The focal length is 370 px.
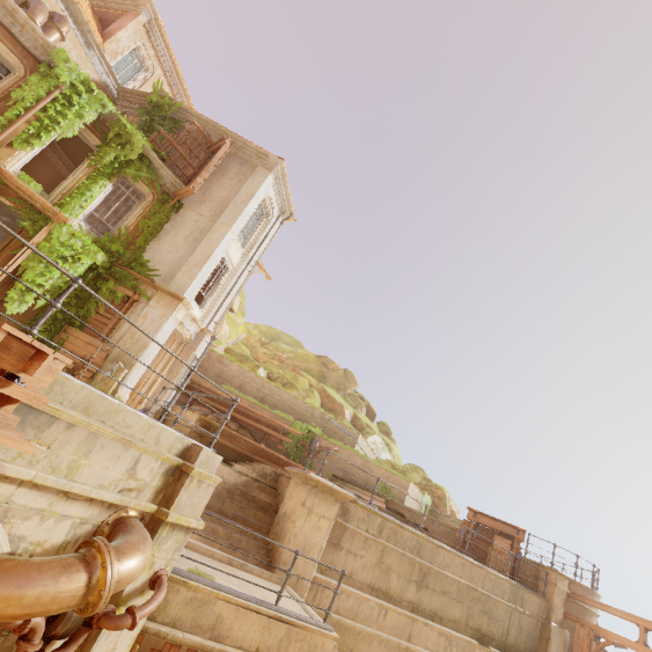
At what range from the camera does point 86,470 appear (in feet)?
14.8

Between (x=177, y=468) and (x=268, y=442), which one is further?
(x=268, y=442)

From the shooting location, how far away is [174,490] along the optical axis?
5503 millimetres

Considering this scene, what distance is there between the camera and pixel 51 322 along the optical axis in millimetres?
12858

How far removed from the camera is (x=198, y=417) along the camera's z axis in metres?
15.1

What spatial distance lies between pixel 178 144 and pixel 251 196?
146 inches

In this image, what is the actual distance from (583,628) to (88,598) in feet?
56.2

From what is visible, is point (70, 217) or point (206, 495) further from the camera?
point (70, 217)

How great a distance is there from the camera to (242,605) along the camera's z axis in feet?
20.7

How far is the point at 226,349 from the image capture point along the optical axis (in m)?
25.8

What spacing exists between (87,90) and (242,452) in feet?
47.3

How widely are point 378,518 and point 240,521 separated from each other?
4146mm

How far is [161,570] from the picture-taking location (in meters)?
5.33

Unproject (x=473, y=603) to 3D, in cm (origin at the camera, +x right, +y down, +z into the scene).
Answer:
(484, 916, 1204)

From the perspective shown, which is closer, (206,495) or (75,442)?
(75,442)

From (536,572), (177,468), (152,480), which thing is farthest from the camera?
(536,572)

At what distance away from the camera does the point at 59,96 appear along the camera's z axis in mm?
12697

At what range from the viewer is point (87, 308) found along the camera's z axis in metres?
13.6

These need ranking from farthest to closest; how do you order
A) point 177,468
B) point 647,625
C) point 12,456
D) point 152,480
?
1. point 647,625
2. point 177,468
3. point 152,480
4. point 12,456

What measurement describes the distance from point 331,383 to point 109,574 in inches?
1163

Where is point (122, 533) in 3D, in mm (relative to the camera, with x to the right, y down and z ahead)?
(-2576, 2620, 4637)

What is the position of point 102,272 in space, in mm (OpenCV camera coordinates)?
(-8606, -2041, 14306)

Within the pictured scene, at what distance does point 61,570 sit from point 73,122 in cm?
1487
